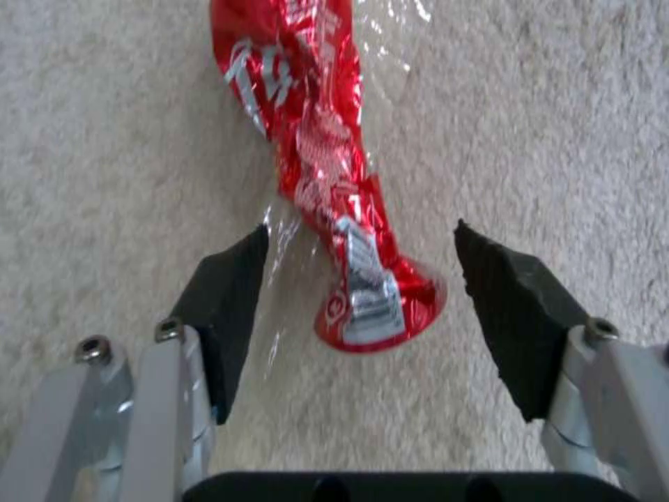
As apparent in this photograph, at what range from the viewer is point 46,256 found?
0.484 ft

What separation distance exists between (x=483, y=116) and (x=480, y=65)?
0.02 m

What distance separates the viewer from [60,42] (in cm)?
14.8

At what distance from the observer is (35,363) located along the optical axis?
0.479 ft

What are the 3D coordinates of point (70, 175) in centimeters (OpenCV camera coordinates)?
(-11.7, -2.5, 14.9)

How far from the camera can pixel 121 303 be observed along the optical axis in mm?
151

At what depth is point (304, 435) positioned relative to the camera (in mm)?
158

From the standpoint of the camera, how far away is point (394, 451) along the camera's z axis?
162mm

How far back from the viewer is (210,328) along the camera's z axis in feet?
0.27

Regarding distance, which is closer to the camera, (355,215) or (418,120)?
(355,215)

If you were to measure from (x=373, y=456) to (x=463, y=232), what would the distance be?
0.09m

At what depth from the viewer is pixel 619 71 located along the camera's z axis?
171mm

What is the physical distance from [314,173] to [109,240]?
9.9 cm

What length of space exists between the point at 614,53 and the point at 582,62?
0.058ft

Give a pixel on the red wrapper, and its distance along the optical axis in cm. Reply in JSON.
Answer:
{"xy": [327, 174], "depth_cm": 12.2}

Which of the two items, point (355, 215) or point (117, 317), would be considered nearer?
point (355, 215)

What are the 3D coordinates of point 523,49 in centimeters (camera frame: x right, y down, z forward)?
(9.2, -7.5, 16.6)
